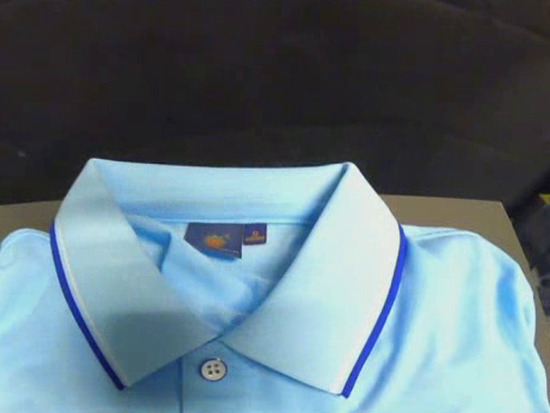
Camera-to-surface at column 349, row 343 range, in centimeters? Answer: 14.3 cm
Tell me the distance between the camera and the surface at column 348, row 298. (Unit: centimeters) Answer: 15.6 cm
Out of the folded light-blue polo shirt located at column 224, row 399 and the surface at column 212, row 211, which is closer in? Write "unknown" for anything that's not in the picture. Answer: the folded light-blue polo shirt located at column 224, row 399
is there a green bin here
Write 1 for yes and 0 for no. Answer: 0
